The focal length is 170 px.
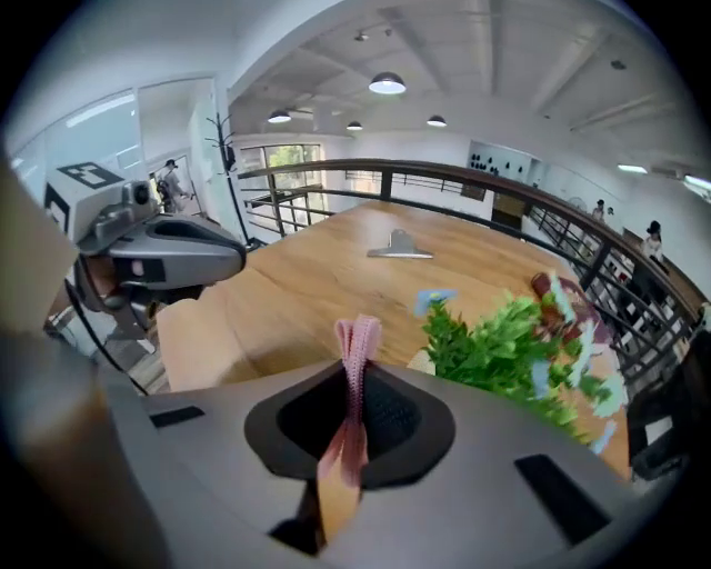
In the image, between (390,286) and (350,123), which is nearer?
(390,286)

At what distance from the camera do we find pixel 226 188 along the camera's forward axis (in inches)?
61.13

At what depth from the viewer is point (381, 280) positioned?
341 mm

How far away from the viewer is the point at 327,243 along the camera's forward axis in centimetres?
46.1

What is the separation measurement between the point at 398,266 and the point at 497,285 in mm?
241

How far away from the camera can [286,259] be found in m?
0.401

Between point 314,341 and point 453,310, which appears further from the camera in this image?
point 453,310

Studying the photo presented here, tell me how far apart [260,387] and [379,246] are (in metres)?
0.429

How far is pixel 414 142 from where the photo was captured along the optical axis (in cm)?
422.0

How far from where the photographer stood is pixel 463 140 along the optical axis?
356.0 cm

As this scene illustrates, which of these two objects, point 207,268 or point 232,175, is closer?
point 207,268

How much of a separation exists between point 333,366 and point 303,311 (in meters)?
0.201

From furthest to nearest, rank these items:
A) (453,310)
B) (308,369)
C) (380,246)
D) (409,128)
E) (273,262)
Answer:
(409,128) → (380,246) → (273,262) → (453,310) → (308,369)

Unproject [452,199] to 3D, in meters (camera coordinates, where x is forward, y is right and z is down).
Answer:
(4.591, 3.025, -2.544)

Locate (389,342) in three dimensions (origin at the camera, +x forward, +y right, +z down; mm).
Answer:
(233, 48, 91)

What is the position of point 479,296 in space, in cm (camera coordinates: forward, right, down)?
(30.1, 25.2, 3.3)

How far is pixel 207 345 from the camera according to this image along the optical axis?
21.3 centimetres

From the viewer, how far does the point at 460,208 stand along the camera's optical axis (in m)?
4.521

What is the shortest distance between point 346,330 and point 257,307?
251 mm

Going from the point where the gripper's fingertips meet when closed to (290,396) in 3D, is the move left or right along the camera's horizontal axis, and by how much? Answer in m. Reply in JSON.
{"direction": "left", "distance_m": 0.020}

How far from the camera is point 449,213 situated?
748 mm

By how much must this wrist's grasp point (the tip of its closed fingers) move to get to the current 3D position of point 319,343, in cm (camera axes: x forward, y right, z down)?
(12.5, -4.7, 3.9)

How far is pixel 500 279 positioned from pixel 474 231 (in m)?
0.307

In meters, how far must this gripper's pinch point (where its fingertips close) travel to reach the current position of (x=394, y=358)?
0.134

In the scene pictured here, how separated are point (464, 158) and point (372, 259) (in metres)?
5.939

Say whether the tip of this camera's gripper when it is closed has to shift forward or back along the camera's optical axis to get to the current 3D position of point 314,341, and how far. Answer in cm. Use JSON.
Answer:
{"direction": "forward", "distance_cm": 12.8}

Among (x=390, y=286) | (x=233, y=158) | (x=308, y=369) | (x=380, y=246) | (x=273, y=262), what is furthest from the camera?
(x=233, y=158)
